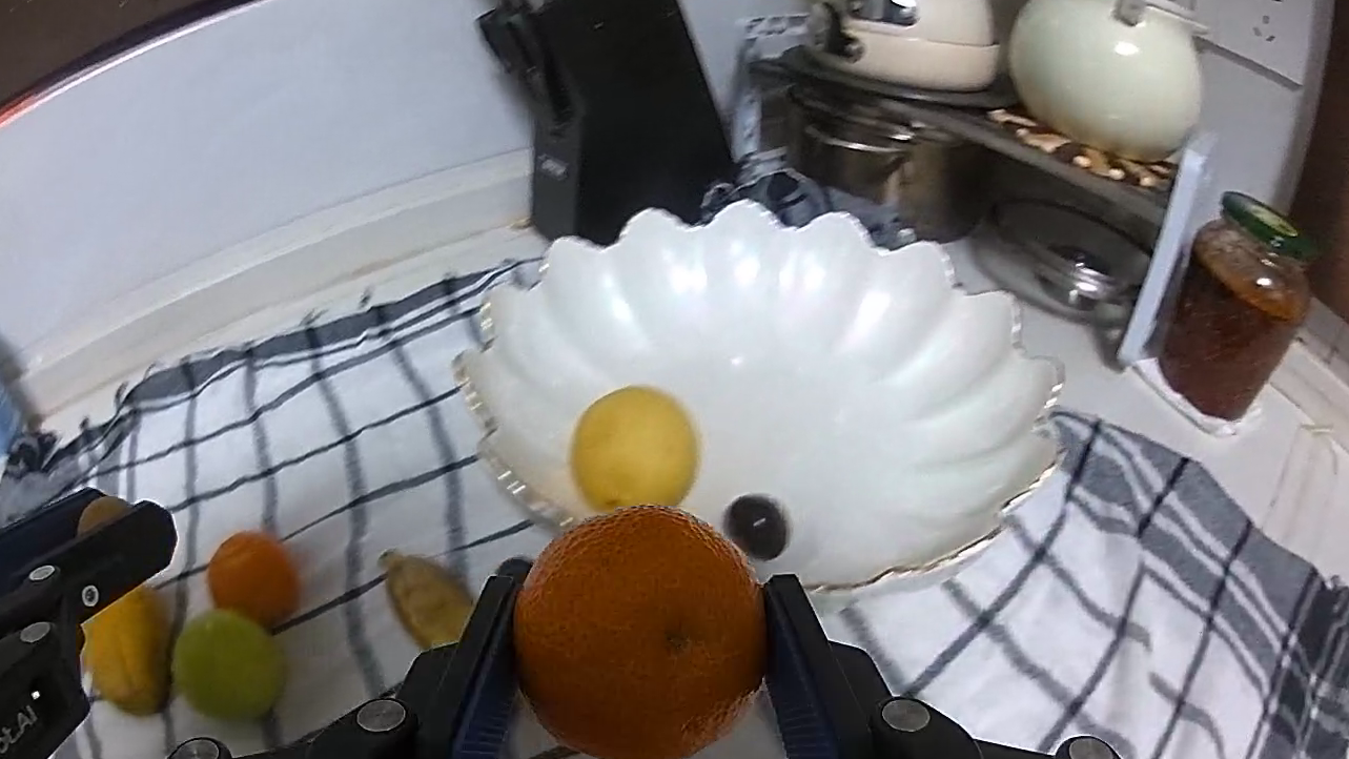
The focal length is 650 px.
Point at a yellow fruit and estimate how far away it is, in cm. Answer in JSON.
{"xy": [633, 440], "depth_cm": 26.1}
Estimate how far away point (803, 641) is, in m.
0.10
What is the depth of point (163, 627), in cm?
23.7
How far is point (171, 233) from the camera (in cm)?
40.5
